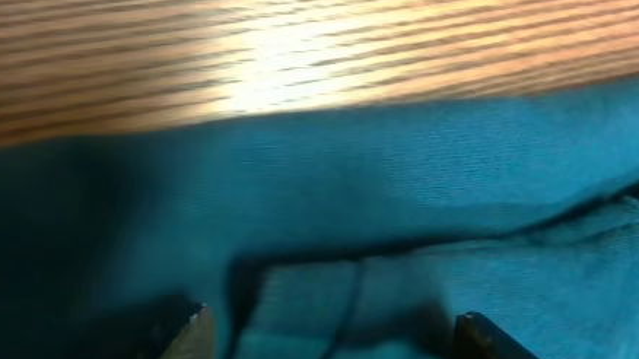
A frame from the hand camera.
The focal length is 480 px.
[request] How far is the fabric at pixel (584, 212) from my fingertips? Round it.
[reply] roughly 10cm
